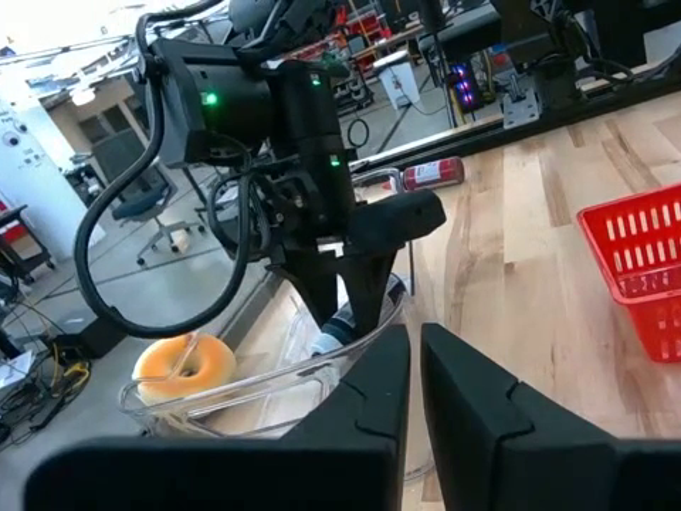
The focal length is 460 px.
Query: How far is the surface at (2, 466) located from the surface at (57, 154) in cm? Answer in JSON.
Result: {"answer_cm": 301.3}
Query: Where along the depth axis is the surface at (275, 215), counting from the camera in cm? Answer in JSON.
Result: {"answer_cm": 30.5}
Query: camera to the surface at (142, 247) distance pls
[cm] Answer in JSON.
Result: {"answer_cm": 454.1}
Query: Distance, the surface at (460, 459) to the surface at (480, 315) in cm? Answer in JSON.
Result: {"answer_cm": 29.0}
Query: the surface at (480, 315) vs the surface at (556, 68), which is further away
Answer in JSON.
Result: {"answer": "surface at (556, 68)"}
